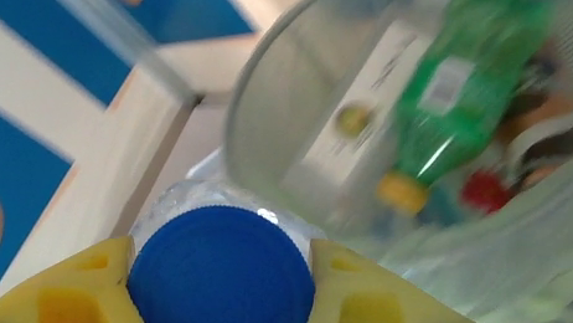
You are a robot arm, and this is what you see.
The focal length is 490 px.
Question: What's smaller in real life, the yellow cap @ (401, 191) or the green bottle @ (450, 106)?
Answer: yellow cap

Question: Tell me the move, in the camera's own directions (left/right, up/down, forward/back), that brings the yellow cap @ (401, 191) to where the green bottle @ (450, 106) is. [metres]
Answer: 0.023 to the right, 0.055 up, 0.018 back

